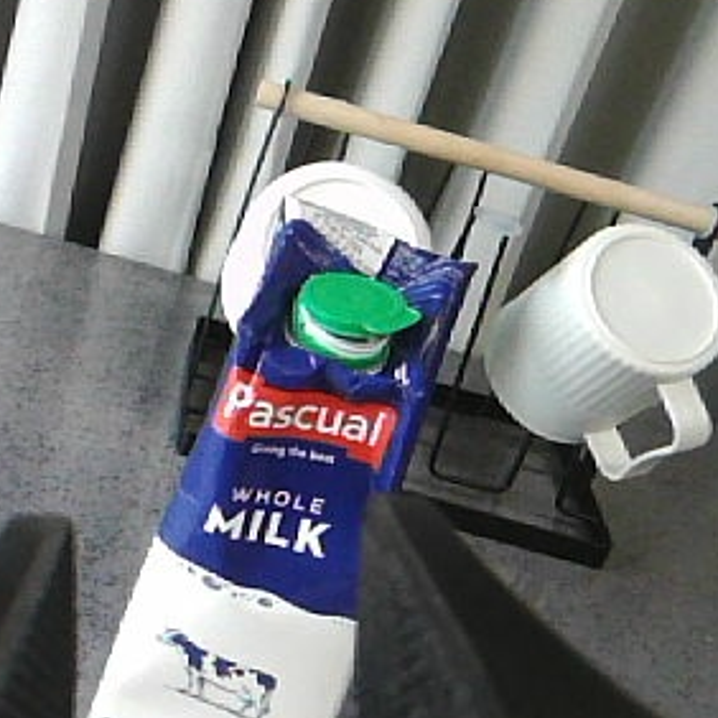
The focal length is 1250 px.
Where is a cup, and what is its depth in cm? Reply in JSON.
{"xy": [609, 339], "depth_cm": 55.7}
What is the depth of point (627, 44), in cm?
75.0
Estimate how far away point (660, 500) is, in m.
0.717
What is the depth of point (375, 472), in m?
0.358
